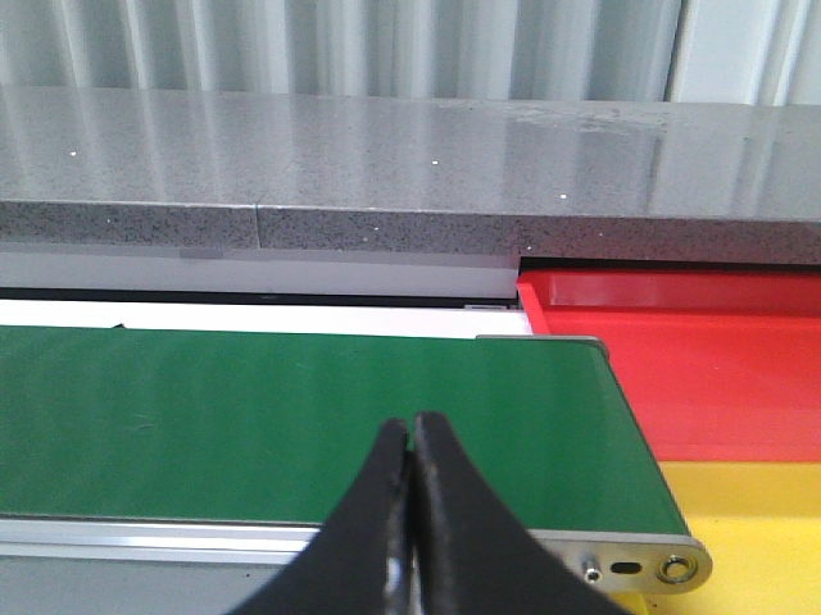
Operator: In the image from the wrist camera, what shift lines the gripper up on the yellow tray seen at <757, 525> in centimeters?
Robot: Right 18.1 cm, down 15.9 cm
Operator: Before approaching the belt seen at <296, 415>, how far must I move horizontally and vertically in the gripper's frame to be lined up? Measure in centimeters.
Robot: Left 5.6 cm, down 9.3 cm
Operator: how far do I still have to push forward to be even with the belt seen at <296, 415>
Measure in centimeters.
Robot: 17.0 cm
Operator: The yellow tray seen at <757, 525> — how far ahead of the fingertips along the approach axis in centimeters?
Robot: 16.7 cm
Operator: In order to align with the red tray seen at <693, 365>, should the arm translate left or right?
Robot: Right
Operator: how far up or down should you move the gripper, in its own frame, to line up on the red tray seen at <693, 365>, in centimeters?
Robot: Down 14.5 cm
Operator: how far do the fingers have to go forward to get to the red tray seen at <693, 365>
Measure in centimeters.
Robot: 32.1 cm
